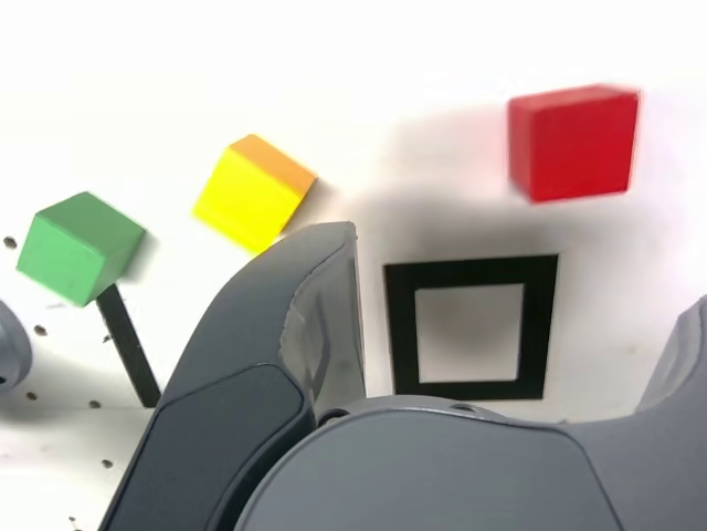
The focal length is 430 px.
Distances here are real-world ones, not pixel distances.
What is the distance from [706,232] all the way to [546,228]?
0.08m

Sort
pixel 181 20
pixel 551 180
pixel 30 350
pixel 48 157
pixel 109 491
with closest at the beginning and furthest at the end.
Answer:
pixel 551 180 < pixel 181 20 < pixel 48 157 < pixel 30 350 < pixel 109 491

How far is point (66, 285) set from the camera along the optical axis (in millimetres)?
229

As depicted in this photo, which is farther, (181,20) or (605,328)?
(605,328)

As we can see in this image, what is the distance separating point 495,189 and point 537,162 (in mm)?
46

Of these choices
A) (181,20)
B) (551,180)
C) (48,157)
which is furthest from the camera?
(48,157)

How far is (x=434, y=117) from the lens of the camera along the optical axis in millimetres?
211

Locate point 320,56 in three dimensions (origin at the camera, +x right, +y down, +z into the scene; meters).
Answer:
(-0.014, -0.099, 0.204)

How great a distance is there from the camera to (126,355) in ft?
0.99

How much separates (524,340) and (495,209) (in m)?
0.09

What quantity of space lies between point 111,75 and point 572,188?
0.23 metres

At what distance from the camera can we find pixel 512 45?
194 mm

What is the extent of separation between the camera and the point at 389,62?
202 millimetres

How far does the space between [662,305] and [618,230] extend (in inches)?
2.27

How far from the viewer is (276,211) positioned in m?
0.20

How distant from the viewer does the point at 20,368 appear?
30.6cm

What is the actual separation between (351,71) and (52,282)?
19.2 cm

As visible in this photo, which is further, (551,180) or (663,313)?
(663,313)

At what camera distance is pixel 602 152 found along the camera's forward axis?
0.571 feet

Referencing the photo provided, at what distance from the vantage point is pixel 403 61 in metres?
0.20

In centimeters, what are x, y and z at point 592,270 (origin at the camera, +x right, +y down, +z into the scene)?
(13.5, 0.2, 23.9)

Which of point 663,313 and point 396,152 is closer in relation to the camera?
point 396,152

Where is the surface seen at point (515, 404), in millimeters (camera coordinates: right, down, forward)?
(110, 92, 286)
